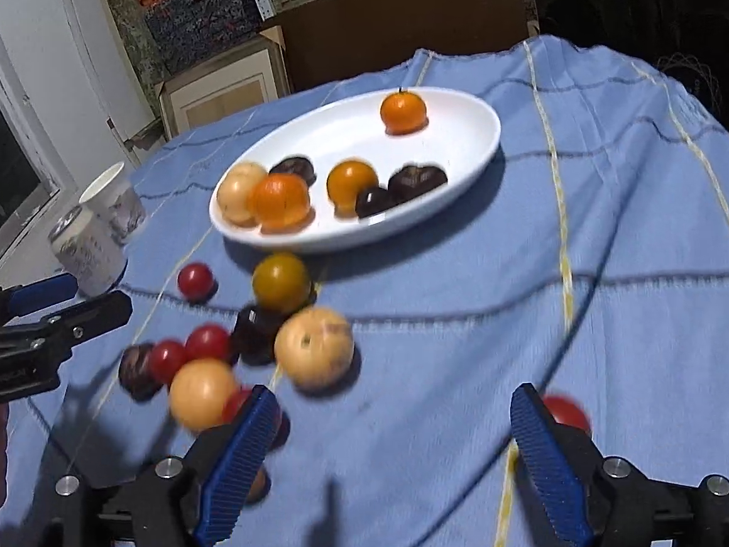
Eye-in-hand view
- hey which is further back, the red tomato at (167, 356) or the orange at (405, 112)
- The orange
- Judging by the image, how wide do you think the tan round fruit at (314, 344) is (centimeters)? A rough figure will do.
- About 4 centimeters
